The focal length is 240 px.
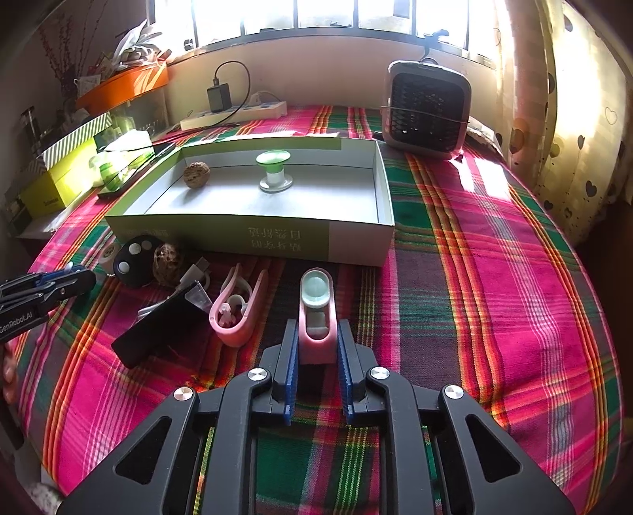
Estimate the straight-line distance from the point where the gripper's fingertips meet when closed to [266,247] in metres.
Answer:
0.066

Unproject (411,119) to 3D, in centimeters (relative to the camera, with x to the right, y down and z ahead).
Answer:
(12.5, -18.8, 25.5)

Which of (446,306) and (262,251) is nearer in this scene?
(446,306)

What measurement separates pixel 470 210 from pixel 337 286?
0.169 metres

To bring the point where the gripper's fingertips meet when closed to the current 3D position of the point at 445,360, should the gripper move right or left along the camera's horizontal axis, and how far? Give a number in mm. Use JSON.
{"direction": "right", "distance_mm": 71}

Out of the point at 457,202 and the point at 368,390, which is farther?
the point at 457,202

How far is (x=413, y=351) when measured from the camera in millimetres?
120

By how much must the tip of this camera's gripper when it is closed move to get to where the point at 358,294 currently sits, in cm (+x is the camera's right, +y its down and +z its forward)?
(2.6, -1.9, 1.8)

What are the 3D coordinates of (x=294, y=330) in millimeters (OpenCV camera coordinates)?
(-9, 29, 108)

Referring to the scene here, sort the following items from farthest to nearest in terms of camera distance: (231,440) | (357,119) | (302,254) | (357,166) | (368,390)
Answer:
1. (357,119)
2. (357,166)
3. (302,254)
4. (368,390)
5. (231,440)

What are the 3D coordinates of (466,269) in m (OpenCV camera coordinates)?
(0.113, 0.002, 0.157)

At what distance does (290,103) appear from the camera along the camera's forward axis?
0.518 metres

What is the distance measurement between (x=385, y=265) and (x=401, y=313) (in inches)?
1.50

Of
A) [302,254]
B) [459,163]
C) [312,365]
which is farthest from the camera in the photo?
[459,163]

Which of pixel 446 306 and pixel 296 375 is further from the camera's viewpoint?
pixel 446 306

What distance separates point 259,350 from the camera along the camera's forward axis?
0.124 m

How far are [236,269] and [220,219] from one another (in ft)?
0.114

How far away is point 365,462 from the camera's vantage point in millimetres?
82

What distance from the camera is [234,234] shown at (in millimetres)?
153

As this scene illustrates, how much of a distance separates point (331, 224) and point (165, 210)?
18.6 centimetres

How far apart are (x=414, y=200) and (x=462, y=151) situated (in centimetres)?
23.2

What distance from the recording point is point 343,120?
410 millimetres

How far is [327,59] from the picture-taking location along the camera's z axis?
1.382ft

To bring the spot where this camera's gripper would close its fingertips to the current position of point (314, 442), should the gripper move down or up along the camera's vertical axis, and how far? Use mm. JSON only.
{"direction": "down", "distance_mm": 44}

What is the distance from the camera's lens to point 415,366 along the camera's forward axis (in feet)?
0.374

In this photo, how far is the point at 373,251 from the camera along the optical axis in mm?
148

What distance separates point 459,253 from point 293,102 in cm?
55.6
